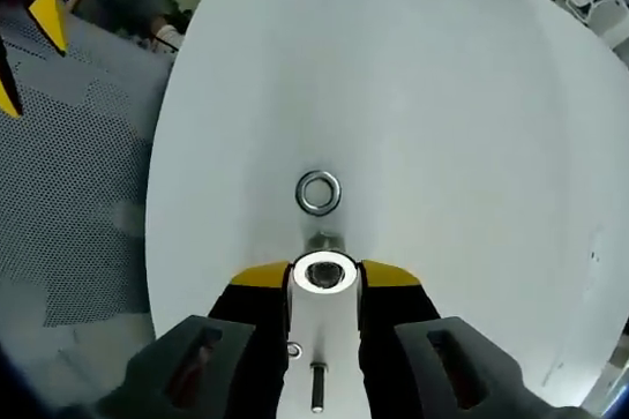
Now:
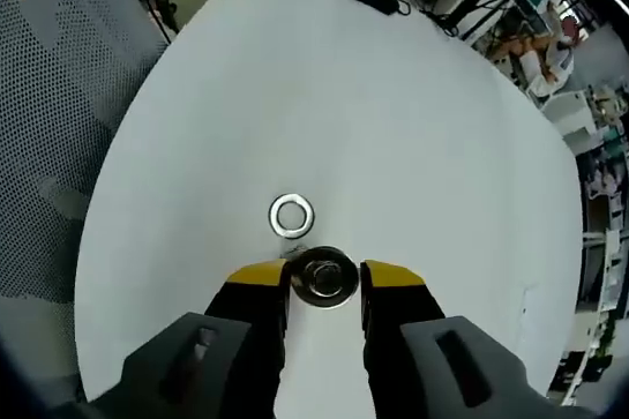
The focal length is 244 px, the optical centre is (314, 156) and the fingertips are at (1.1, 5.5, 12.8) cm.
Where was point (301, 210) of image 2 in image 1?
[328, 185]
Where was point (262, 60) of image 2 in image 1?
[262, 47]
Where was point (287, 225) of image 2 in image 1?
[316, 202]
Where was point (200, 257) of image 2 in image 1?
[243, 247]
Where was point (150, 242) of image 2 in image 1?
[200, 243]
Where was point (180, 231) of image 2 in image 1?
[222, 227]
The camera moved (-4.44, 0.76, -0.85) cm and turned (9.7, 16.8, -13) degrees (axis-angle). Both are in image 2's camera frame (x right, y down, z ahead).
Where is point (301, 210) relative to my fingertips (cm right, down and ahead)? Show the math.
Same point in image 1: (328, 185)
Lens distortion: small
Without the rotation = (328, 185) rotated by (-9.7, -16.8, 13) degrees = (243, 224)
Shift in x = 243 - 301 = -58 px
Pixels from centre = 243 - 314 = -71 px
Depth = (focal length · move right - pixels from centre · move ahead) / shift = (244 · (-4.44) - (-71) · (-0.85)) / (-58) = (-1083.36 - 60.35) / (-58) = -1143.71 / (-58) = 19.7 cm
Right of the camera = (x - centre x) · depth / focal length = (301 - 314) · 19.7 / 244 = -1.0 cm
Down from the camera = (y - centre y) · depth / focal length = (210 - 156) · 19.7 / 244 = 4.4 cm
From the fingertips = (right, down, depth) - fingertips = (-1.0, 4.4, 19.7) - (1.1, 5.5, 12.8) = (-2.1, -1.1, 6.9) cm
Between the fingers? no
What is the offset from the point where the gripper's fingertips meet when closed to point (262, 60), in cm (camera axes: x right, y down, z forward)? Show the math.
Same point in image 1: (262, 47)
Lens distortion: small
Without the rotation = (262, 47) rotated by (-9.7, -16.8, 13) degrees = (210, 69)
Shift in x = 210 - 262 = -52 px
Pixels from centre = 210 - 314 = -104 px
Depth = (focal length · move right - pixels from centre · move ahead) / shift = (244 · (-4.44) - (-104) · (-0.85)) / (-52) = (-1083.36 - 88.4) / (-52) = -1171.76 / (-52) = 22.5 cm
Right of the camera ≈ -5.1 cm
Down from the camera ≈ -9.5 cm
From the fingertips = (right, down, depth) - fingertips = (-5.1, -9.5, 22.5) - (1.1, 5.5, 12.8) = (-6.2, -15.0, 9.7) cm
Between the fingers? no
